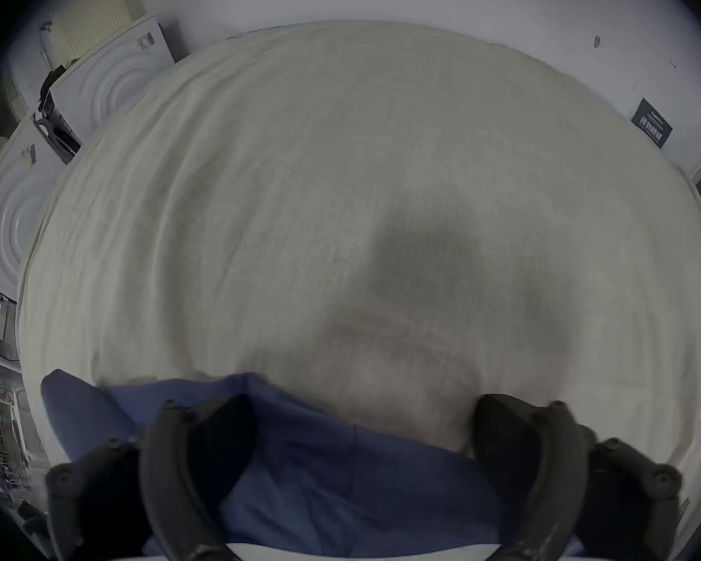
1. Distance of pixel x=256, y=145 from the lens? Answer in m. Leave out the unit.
0.165
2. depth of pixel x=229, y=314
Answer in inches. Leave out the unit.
4.5
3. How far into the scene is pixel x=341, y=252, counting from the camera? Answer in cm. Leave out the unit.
12.3
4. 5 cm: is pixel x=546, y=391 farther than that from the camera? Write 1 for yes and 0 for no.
1
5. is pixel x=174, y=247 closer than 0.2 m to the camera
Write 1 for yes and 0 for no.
1
